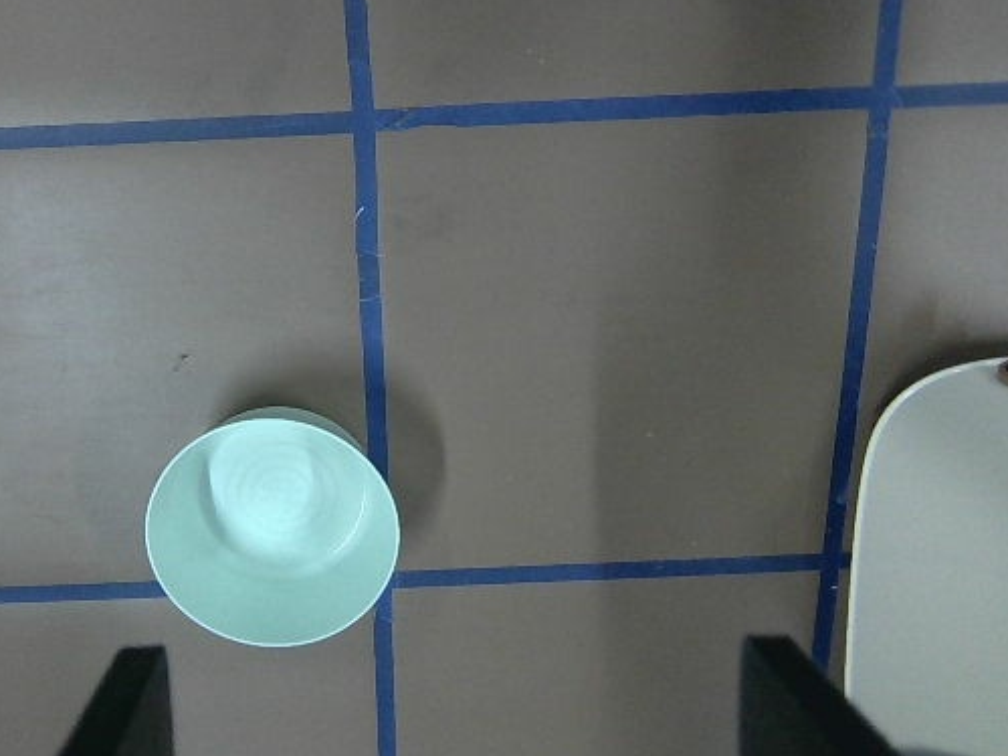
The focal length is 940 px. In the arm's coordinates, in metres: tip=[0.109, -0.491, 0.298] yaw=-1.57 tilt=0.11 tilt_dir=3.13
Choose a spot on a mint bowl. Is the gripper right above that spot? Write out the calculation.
Mint bowl: at (269, 526)
Spot straight below the gripper: (405, 304)
Offset right in the image ≈ -0.073 m
Offset up in the image ≈ -0.117 m
Image right, in the arm's axes = (cos(yaw), sin(yaw)) = (cos(-1.57), sin(-1.57)) = (0.001, -1.000)
Image up, in the arm's axes = (-sin(yaw), cos(yaw)) = (1.000, 0.001)
Move = offset right · image right + offset up · image up = -0.073 · (0.001, -1.000) + (-0.117) · (1.000, 0.001) = (-0.117, 0.073) m
Goal = tip + move = (0.109, -0.491) + (-0.117, 0.073) = (-0.008, -0.418) m
Length of the move = √((-0.117)² + 0.073²) = 0.138 m
Lined up (within 0.02 m)? 0.138 ≥ 0.02, so no
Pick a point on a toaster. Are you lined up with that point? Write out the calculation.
Toaster: at (942, 587)
Spot straight below the gripper: (405, 304)
Offset right in the image ≈ 0.279 m
Offset up in the image ≈ -0.158 m
Image right, in the arm's axes = (cos(yaw), sin(yaw)) = (cos(-1.57), sin(-1.57)) = (0.001, -1.000)
Image up, in the arm's axes = (-sin(yaw), cos(yaw)) = (1.000, 0.001)
Move = offset right · image right + offset up · image up = 0.279 · (0.001, -1.000) + (-0.158) · (1.000, 0.001) = (-0.158, -0.279) m
Goal = tip + move = (0.109, -0.491) + (-0.158, -0.279) = (-0.049, -0.770) m
Length of the move = √((-0.158)² + (-0.279)²) = 0.321 m
Lined up (within 0.02 m)? 0.321 ≥ 0.02, so no
